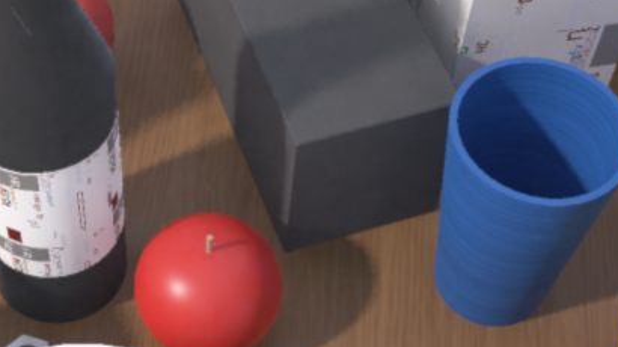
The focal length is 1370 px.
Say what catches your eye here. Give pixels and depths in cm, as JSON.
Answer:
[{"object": "bottle", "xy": [36, 104], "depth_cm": 47.2}]

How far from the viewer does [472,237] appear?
552mm

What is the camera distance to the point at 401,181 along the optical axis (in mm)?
607

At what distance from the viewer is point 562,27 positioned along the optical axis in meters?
0.60

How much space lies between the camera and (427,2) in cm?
63.7

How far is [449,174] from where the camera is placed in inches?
21.33

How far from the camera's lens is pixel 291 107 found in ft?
1.85

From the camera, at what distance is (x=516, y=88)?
560 mm

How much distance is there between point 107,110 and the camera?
49.9 cm
